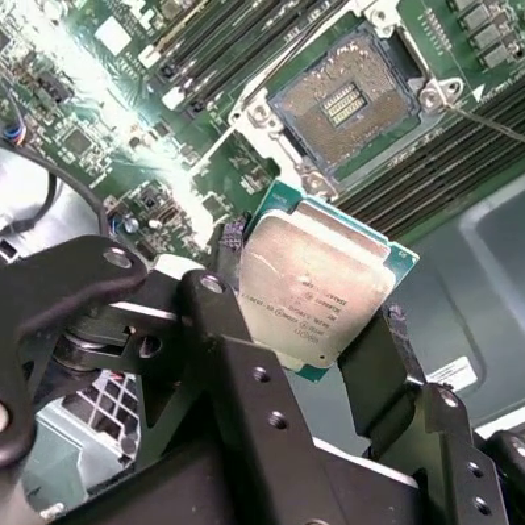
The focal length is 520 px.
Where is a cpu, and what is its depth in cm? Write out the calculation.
Pixel: (329, 279)
Edge pixels: (241, 247), (369, 320)
Span in pixels = √((369 − 241)² + (320 − 247)²) = 147 px
Real span ≈ 4.3 cm
Depth = focal length × real span ÷ span in pixels = 520 × 4.3 ÷ 147 = 15.2 cm
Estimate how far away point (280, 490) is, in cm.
6.8
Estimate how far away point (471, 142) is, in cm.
27.1
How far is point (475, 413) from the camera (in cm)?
20.1
